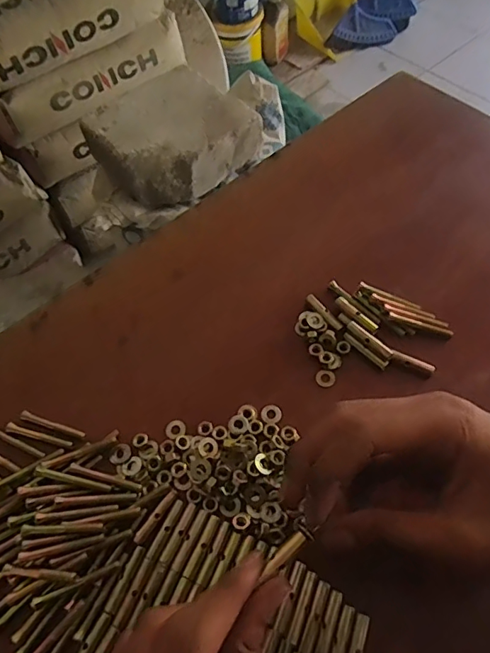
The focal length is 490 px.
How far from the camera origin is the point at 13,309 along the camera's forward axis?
779 mm

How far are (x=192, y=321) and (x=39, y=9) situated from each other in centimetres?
70.3

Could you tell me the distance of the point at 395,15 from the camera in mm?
1761

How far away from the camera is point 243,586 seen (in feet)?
0.686

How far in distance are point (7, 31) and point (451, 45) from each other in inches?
61.10

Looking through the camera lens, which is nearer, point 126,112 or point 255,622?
point 255,622

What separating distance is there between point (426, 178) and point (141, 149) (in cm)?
40.8

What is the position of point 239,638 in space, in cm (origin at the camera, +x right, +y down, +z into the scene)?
(-0.2, 13.2, 20.6)

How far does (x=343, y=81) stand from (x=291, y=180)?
157.0 centimetres

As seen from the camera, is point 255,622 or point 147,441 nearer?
point 255,622

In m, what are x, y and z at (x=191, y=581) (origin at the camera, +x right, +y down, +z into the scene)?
(-0.030, 0.145, 0.276)

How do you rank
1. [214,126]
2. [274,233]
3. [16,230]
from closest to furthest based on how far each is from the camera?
1. [274,233]
2. [214,126]
3. [16,230]

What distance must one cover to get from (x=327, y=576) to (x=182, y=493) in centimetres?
9.7

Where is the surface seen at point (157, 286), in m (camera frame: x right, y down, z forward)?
(-0.070, -0.032, 0.388)

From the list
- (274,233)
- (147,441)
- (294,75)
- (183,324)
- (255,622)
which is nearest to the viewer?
(255,622)

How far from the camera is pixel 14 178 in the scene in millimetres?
915

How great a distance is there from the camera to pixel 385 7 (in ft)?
5.738

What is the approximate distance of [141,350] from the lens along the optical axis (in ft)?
1.186

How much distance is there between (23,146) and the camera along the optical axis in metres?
0.905

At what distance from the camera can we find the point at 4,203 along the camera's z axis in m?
0.920

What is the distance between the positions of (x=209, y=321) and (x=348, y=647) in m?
0.223

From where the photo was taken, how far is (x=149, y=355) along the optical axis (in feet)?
1.178

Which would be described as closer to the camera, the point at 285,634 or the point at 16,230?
the point at 285,634
